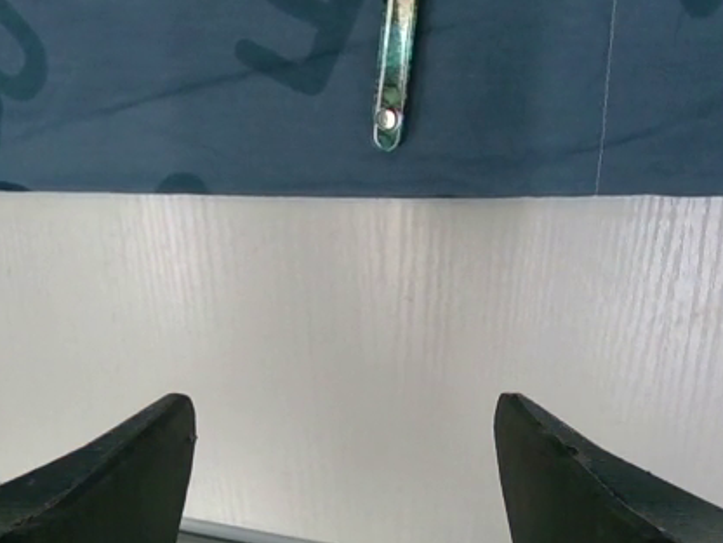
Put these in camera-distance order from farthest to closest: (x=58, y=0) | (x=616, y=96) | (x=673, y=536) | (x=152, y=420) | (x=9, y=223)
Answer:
(x=9, y=223) > (x=58, y=0) > (x=616, y=96) > (x=152, y=420) > (x=673, y=536)

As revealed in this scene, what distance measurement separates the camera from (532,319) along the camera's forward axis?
263mm

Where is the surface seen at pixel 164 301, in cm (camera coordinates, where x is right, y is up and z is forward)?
(-8.8, -1.4, 30.3)

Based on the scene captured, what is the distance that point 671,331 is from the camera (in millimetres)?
251

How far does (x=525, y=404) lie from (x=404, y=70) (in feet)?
0.473

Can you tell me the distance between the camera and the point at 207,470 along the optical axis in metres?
0.328

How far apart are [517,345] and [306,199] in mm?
101

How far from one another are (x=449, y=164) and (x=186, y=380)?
15.7 centimetres

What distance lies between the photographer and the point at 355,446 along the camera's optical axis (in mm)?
303

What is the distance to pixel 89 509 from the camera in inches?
3.43

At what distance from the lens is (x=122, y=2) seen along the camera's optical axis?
262 mm

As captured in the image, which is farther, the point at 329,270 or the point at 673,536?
the point at 329,270

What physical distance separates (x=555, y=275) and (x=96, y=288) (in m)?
0.201

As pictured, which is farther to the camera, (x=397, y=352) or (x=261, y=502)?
(x=261, y=502)

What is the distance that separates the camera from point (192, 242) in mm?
290

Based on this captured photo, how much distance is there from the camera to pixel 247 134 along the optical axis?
0.873ft

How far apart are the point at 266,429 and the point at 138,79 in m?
0.160

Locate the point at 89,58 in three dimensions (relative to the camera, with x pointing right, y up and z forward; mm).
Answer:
(-108, 84, 272)

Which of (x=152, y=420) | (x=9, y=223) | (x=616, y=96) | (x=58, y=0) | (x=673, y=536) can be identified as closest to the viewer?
(x=673, y=536)

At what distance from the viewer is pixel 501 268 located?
0.260 metres

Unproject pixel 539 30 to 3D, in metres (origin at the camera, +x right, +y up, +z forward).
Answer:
(0.059, 0.079, 0.229)

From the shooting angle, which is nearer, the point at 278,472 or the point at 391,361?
the point at 391,361

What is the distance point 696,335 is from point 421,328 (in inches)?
4.05
